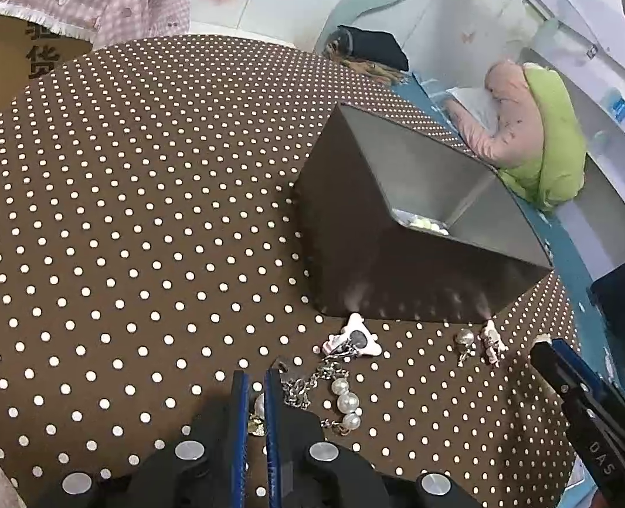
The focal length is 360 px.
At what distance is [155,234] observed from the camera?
16.9 centimetres

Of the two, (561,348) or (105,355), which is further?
(561,348)

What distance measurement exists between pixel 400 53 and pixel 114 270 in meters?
1.659

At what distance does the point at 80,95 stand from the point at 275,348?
0.233m

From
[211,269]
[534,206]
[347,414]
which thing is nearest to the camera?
[347,414]

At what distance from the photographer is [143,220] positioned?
17.1 cm

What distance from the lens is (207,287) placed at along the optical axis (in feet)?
0.537

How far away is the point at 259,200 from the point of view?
8.51 inches

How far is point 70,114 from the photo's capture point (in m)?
0.198

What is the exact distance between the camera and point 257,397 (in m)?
0.136

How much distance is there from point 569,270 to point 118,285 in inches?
64.45

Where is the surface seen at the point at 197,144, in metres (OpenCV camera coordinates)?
(-0.074, -0.075, 0.227)

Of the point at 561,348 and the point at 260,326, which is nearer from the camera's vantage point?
the point at 260,326

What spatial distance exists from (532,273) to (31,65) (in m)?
1.110

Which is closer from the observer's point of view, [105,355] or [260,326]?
[105,355]

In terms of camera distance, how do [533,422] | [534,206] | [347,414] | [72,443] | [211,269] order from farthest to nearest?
[534,206] → [533,422] → [211,269] → [347,414] → [72,443]

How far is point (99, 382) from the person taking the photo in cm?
11.4

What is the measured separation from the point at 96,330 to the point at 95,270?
0.100ft

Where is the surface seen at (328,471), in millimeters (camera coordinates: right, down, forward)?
(5, 48, 70)

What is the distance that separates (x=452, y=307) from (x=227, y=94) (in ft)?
0.801

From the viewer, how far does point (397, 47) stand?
1.434 m

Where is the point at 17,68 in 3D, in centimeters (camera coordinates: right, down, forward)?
(-75.7, -54.0, 64.1)

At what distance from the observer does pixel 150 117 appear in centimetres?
22.7
